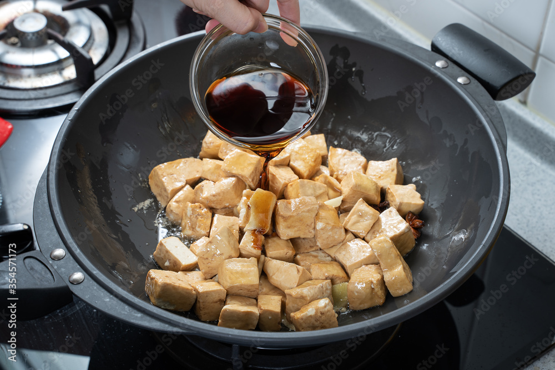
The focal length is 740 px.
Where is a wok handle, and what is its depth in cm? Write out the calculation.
Position in the image: (483, 61)
Edge pixels: (438, 32), (525, 87)
Size in the image = sqrt((525 - 438)**2 + (87 - 32)**2) = 103 px
Physical size ~ 7.9 cm
Distance from the camera = focal length * physical size / size in the image = 740 * 7.9 / 103 = 56.8 cm
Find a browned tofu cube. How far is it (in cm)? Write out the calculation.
Position in the image: (392, 266)
Edge pixels: (378, 236), (405, 293)
Size in the image = sqrt((405 - 378)**2 + (293 - 236)**2) = 63 px
Physical size ~ 4.5 cm
Distance from the camera = focal length * physical size / size in the image = 740 * 4.5 / 63 = 52.9 cm
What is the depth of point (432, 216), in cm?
57.4
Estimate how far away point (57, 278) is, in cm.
46.5
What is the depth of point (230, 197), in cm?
59.3
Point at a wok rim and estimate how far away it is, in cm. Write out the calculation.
Position in the image: (283, 336)
Edge pixels: (60, 236), (503, 219)
Size in the image = sqrt((503 - 60)**2 + (236 - 219)**2) = 443 px
Physical size ~ 27.1 cm
Distance from the camera = focal length * physical size / size in the image = 740 * 27.1 / 443 = 45.3 cm
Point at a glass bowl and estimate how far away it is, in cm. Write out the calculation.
Position in the image: (267, 68)
Edge pixels: (190, 84), (327, 81)
Size in the image = sqrt((327 - 190)**2 + (84 - 81)**2) = 137 px
Physical size ~ 10.3 cm
Distance from the camera = focal length * physical size / size in the image = 740 * 10.3 / 137 = 55.6 cm
